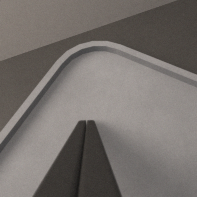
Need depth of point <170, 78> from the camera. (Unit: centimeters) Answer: Point <170, 78> appears at a camera distance of 12.9 centimeters.
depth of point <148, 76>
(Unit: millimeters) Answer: The range from the camera to point <148, 76> is 131 millimeters.
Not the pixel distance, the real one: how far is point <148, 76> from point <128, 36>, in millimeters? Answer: The vector from point <148, 76> to point <128, 36> has a length of 50 millimeters.
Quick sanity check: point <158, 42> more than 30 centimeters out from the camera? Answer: No.
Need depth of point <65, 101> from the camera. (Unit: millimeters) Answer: From where the picture was taken, point <65, 101> is about 126 millimeters away.
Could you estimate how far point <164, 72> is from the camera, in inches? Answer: The z-distance from the camera to point <164, 72> is 5.1 inches.
